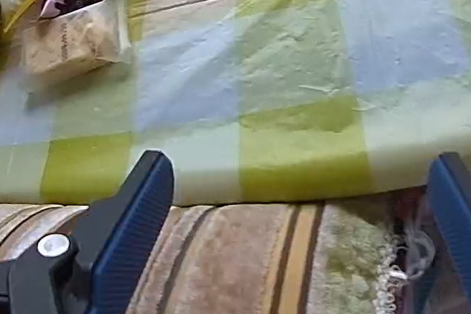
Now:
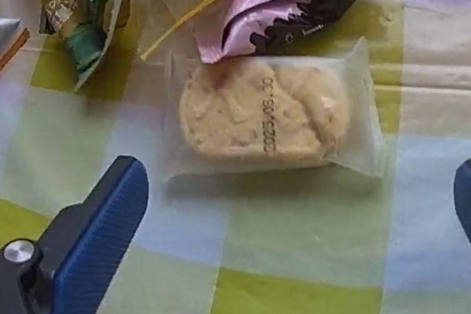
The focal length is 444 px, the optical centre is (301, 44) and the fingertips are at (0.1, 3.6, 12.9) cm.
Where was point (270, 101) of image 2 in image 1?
[65, 35]
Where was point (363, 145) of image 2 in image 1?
[114, 46]
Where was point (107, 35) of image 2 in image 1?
out of view
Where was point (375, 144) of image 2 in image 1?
[122, 45]
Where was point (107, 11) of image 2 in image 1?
out of view
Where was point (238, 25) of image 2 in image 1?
[48, 0]
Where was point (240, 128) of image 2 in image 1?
[52, 54]
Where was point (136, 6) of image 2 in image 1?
[5, 10]
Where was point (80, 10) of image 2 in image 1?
out of view
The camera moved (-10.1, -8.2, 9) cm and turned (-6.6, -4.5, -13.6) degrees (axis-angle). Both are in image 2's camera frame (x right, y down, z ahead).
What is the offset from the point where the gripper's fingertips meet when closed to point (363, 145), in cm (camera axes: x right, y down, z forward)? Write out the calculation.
Match in image 1: (114, 46)
Lens distortion: too large to triangulate
Depth ≈ 14.4 cm
Right of the camera ≈ 2.1 cm
Down from the camera ≈ 3.4 cm
From the fingertips = (right, down, depth) - fingertips = (2.1, 3.4, 14.4) - (0.1, 3.6, 12.9) = (2.0, -0.2, 1.5) cm
Would closing now pinch that exact spot? no
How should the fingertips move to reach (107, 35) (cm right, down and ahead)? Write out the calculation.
Match in image 1: out of view, so can't triangulate
Depth ≈ 16.9 cm
Right of the camera ≈ -7.9 cm
Down from the camera ≈ -0.4 cm
From the fingertips = (right, down, depth) - fingertips = (-7.9, -0.4, 16.9) - (0.1, 3.6, 12.9) = (-8.0, -4.0, 4.0) cm
Would closing now pinch that exact spot? no
